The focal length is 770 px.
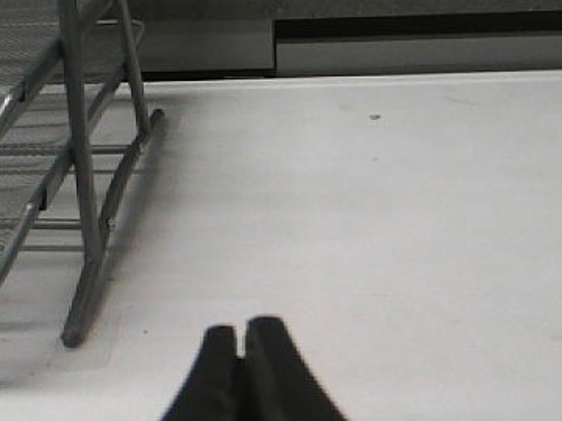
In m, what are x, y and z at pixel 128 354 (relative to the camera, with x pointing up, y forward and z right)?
(-0.072, 0.384, -0.076)

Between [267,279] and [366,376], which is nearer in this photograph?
[366,376]

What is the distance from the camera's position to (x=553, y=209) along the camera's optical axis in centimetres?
49.3

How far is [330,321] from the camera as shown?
1.326ft

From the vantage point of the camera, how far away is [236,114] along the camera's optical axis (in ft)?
2.064

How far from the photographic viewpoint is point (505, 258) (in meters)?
0.449

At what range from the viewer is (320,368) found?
375 millimetres

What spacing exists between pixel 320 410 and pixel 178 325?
1.066ft

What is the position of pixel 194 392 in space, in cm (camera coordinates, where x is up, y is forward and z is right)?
(-2.1, 9.1, -1.0)

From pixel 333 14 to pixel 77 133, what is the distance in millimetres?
319

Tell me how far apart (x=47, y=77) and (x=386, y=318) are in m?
0.212

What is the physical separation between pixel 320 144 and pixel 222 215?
0.119m

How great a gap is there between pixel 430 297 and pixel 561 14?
36.0 cm

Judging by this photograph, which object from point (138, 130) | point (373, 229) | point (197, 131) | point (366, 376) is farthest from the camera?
point (197, 131)

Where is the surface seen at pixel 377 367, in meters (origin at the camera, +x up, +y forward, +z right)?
(-0.074, 0.374, 0.045)

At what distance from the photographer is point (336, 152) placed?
568 mm

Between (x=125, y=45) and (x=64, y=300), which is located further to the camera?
(x=125, y=45)

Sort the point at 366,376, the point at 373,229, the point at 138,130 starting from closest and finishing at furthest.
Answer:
the point at 366,376
the point at 373,229
the point at 138,130

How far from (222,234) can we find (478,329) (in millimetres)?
164

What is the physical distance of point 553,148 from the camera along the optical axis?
56.2 centimetres

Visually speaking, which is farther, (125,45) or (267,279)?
(125,45)

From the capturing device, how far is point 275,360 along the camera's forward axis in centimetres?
9.9

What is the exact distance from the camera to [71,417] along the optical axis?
350mm
